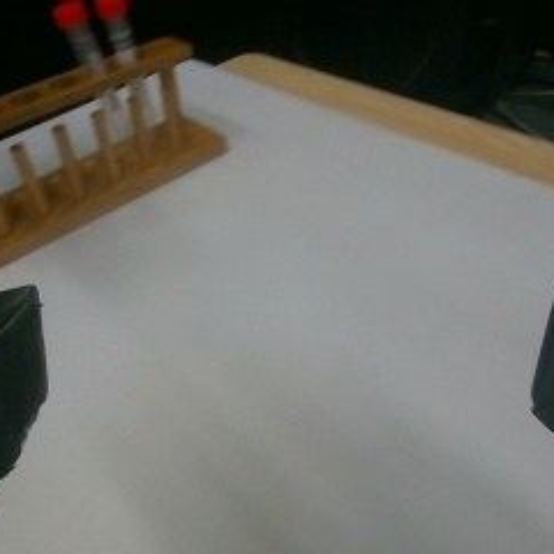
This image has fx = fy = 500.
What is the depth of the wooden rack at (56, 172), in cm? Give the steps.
Actual size ~ 10.4 cm
Edge pixels: (25, 89), (78, 227)
Apparent size = sqrt((78 - 25)**2 + (227 - 89)**2) = 148 px
Distance from the camera = focal length * actual size / apparent size = 500 * 10.4 / 148 = 35.1 cm
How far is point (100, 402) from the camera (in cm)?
26.6
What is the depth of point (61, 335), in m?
0.303
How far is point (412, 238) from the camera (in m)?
0.338
